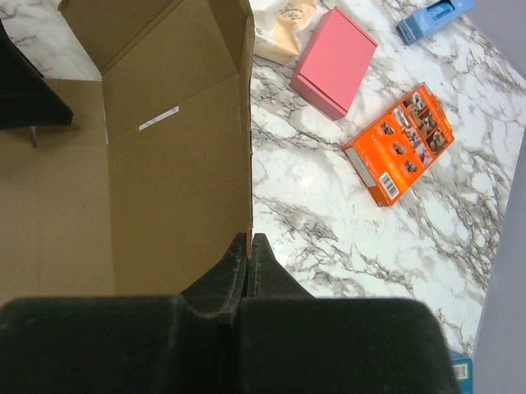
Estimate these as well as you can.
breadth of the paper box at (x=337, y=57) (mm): 86
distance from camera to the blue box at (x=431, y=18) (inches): 19
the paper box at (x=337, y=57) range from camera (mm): 414
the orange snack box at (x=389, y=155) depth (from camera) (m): 0.43
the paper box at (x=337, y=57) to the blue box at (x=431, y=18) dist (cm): 21
